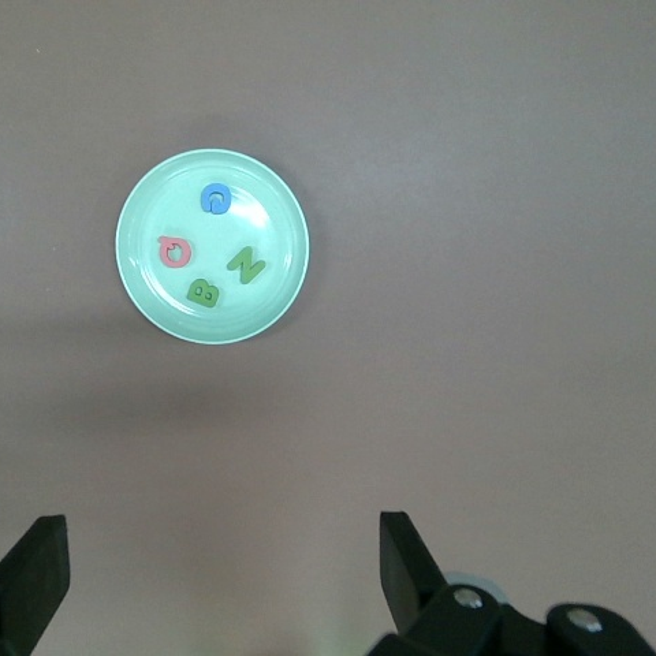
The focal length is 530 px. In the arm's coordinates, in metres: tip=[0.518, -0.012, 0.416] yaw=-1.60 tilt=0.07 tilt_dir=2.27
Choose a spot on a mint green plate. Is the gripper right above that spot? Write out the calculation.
Mint green plate: at (211, 233)
Going straight down, the gripper lands at: (264, 325)
Gap right in the picture ≈ -0.057 m
Gap up in the picture ≈ 0.096 m
Picture right, in the arm's axes = (cos(yaw), sin(yaw)) = (cos(-1.60), sin(-1.60)) = (-0.029, -1.000)
Picture up, in the arm's axes = (-sin(yaw), cos(yaw)) = (1.000, -0.029)
Move = gap right * picture right + gap up * picture up = -0.057 * (-0.029, -1.000) + 0.096 * (1.000, -0.029) = (0.098, 0.054) m
New position = tip + move = (0.518, -0.012) + (0.098, 0.054) = (0.616, 0.042) m
Distance to move = sqrt(0.098^2 + 0.054^2) = 0.112 m
Lined up (within 0.02 m)? 0.112 >= 0.02, so no
